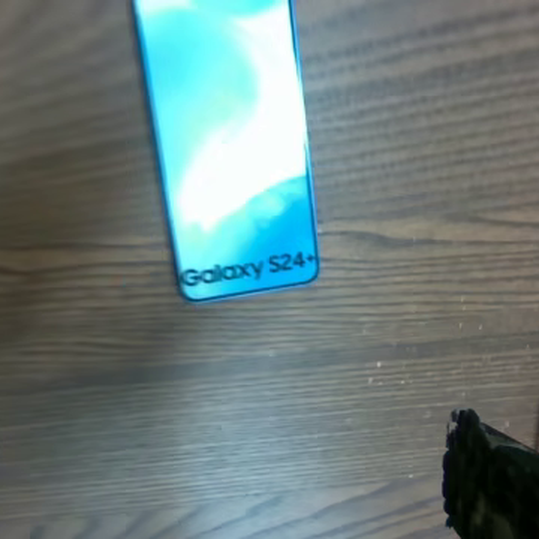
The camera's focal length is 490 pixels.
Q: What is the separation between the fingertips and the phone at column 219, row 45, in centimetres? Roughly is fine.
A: 19 centimetres
